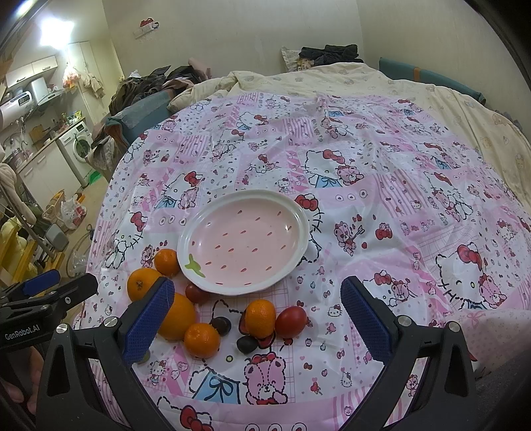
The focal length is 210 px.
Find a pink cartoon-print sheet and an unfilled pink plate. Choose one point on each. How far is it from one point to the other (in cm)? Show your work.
Pink cartoon-print sheet: at (382, 186), depth ≈ 31.6 cm
Unfilled pink plate: at (244, 242), depth ≈ 32.2 cm
Offset across the image ≈ 26.4 cm
Depth offset = 32.2 - 31.6 = 0.6 cm
Straight-line distance = sqrt(offset across the image^2 + depth offset^2) = sqrt(26.4^2 + 0.6^2) = 26.4 cm
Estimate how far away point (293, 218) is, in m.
0.32
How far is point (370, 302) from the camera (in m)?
0.08
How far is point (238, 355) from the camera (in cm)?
19.5
